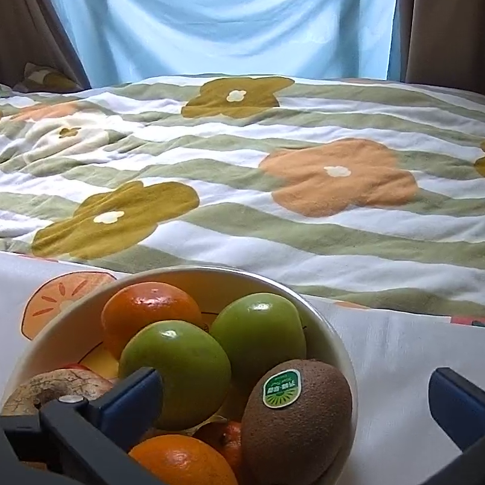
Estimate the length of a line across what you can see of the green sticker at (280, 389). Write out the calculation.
Physical size ≈ 1.8 cm
Edges: (263, 395), (300, 383)
Size in the image = sqrt((300 - 263)^2 + (395 - 383)^2) = 39 px
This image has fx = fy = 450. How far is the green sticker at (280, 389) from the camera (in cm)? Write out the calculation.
Distance from the camera = focal length * physical size / size in the image = 450 * 1.8 / 39 = 20.8 cm
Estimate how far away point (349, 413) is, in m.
0.20
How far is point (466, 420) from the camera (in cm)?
10.8
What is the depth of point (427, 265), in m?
0.60
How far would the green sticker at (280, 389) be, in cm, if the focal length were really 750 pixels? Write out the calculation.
Distance from the camera = focal length * physical size / size in the image = 750 * 1.8 / 39 = 34.6 cm
